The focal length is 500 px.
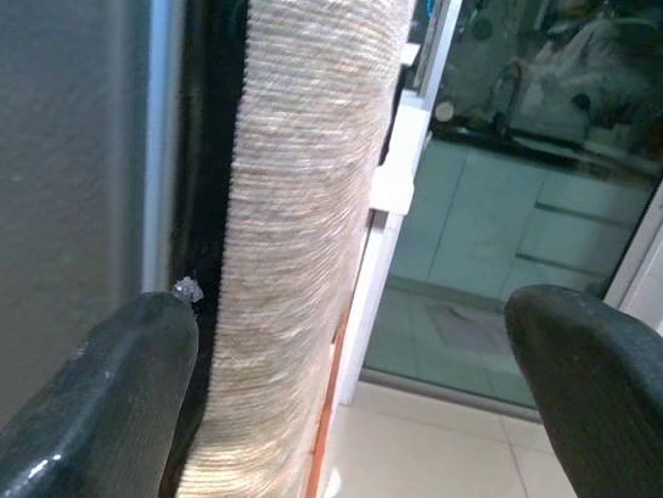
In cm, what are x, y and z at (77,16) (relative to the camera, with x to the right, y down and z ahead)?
(-4.9, -4.5, 9.6)

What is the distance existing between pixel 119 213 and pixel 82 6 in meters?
0.04

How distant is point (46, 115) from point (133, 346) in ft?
0.21

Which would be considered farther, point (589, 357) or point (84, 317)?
point (84, 317)

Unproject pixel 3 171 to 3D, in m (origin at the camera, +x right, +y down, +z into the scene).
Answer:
(-0.076, -0.018, 0.114)

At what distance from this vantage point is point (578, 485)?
81mm

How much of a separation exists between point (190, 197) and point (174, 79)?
0.079 feet

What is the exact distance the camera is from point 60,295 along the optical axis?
4.80 inches

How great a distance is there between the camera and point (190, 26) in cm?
9.5

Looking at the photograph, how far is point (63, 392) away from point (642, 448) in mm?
73

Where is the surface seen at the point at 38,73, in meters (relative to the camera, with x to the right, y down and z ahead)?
(-0.060, -0.036, 0.102)

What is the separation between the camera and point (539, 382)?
9.0cm

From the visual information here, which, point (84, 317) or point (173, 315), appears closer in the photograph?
point (173, 315)

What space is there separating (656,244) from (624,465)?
3.943ft

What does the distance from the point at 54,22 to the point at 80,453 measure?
86 millimetres

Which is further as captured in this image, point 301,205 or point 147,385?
point 301,205

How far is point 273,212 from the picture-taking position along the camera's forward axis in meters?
0.11

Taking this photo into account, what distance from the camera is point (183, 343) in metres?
0.09

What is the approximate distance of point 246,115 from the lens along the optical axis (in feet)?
0.33

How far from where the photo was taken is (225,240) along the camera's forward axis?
0.11m

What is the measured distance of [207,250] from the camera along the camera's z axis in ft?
0.37
